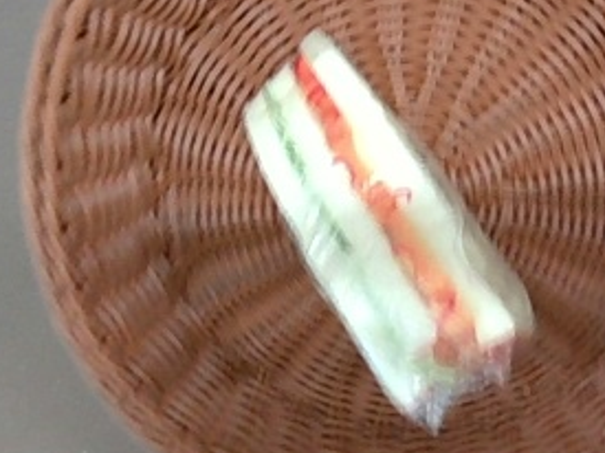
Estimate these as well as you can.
What would you say the width of the sandwich at (383, 236) is? No need to be exact.
5 centimeters
What's the camera's distance to the sandwich at (383, 236)? No need to be exact.
28 centimeters
For the log: distance between the basket at (95, 324) and the sandwich at (383, 236)? No need to be exact.
14 centimeters
How far does the camera sit from the basket at (95, 324)? No need to be exact.
34 centimeters
